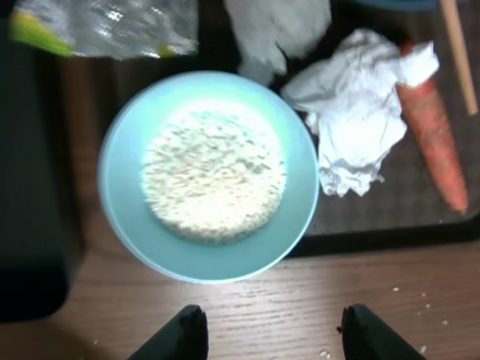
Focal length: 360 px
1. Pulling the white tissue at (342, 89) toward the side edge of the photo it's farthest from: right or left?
left
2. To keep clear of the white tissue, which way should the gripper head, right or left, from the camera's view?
left
